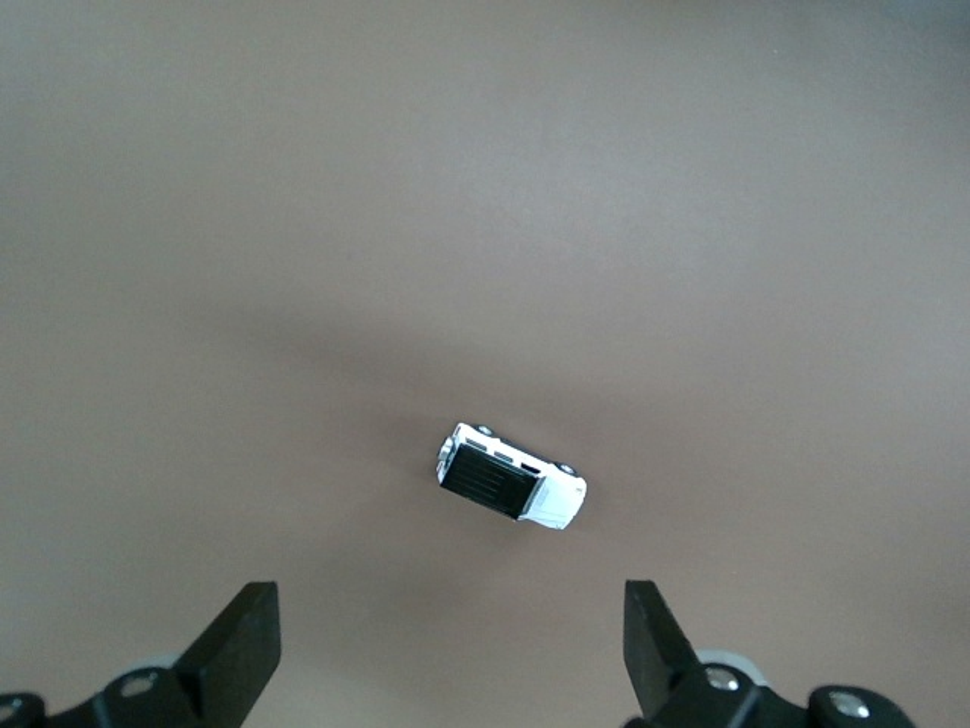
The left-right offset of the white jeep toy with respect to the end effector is 0.8 centimetres to the right.
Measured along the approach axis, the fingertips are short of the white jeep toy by 30.5 centimetres.
